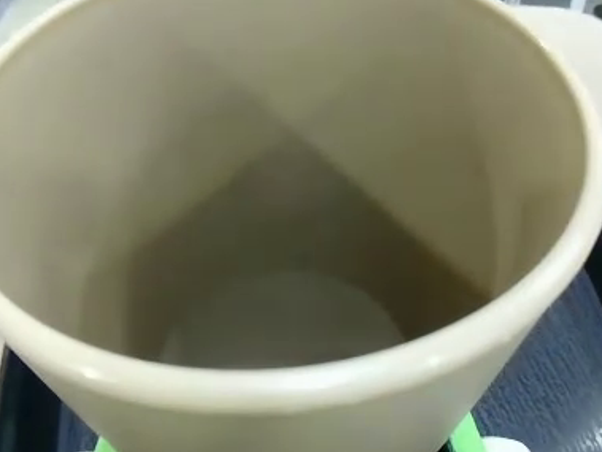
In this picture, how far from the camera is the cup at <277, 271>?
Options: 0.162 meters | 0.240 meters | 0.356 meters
0.162 meters
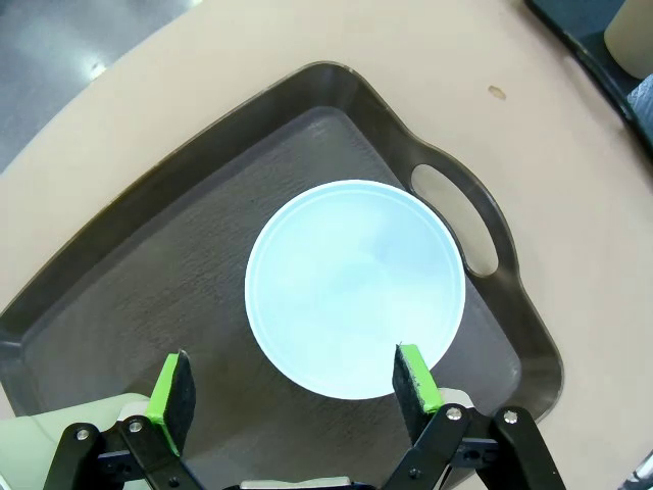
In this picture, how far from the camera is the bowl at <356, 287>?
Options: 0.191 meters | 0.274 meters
0.191 meters
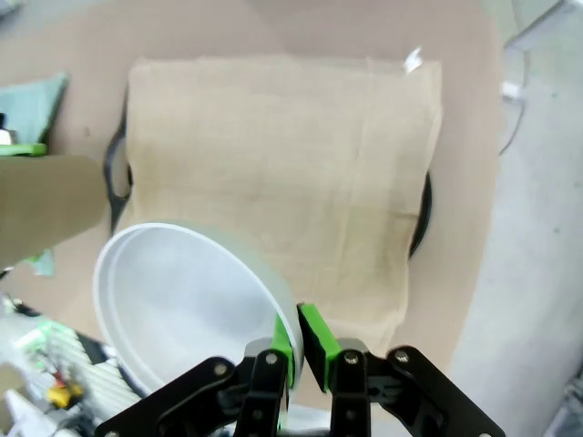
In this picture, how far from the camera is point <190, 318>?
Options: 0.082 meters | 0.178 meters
0.178 meters
